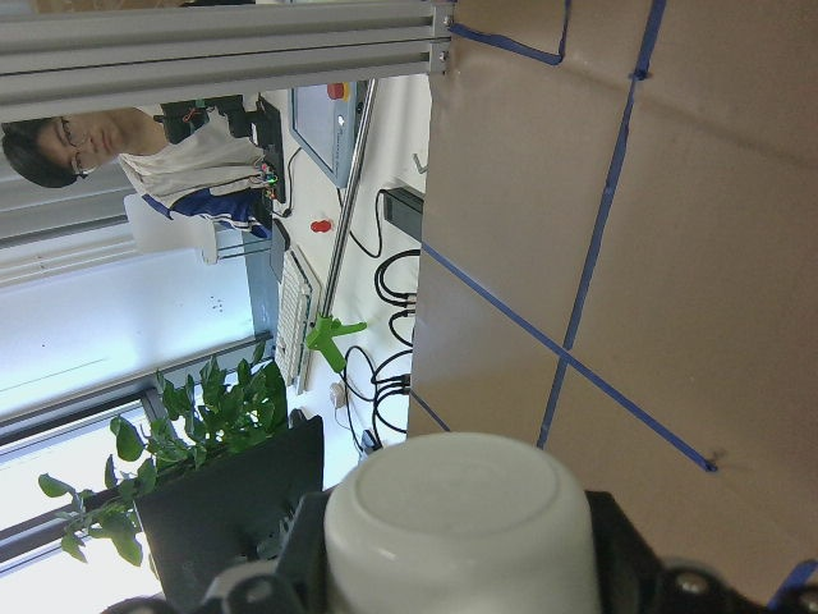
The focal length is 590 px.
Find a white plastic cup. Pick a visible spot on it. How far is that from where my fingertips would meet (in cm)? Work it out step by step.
Where the fingertips would meet: pixel (456, 526), depth ≈ 16.0 cm
White plastic cup: pixel (453, 523), depth ≈ 11.5 cm
Forward = object depth − fingertip depth = 11.5 − 16.0 = -4.5 cm
Right of the fingertips ≈ -0.4 cm
Down from the fingertips ≈ -1.7 cm
Total distance = √(forward² + right² + down²) = √((-4.5)² + (-0.4)² + (-1.7)²) = 4.8 cm
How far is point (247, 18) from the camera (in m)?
0.447
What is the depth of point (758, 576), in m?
0.451
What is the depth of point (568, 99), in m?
0.471
